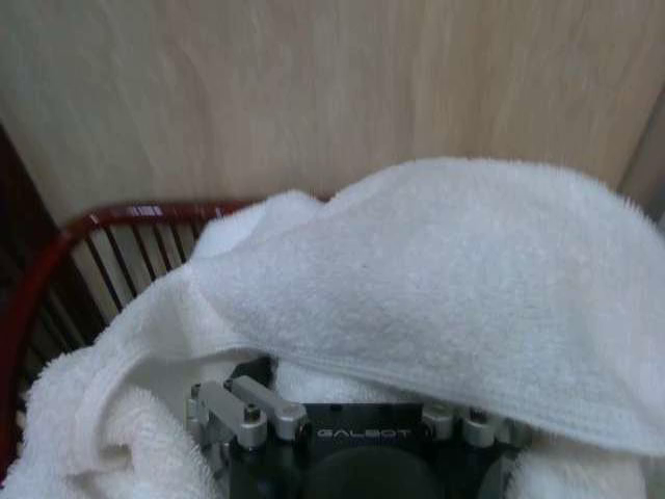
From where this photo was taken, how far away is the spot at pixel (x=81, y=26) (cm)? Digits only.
21.3

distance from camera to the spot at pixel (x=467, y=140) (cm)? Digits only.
25.5

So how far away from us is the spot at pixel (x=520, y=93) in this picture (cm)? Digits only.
23.7

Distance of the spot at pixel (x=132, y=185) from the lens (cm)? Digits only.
26.9

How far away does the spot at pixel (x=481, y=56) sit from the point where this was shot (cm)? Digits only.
22.5

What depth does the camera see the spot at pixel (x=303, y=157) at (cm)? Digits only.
26.3

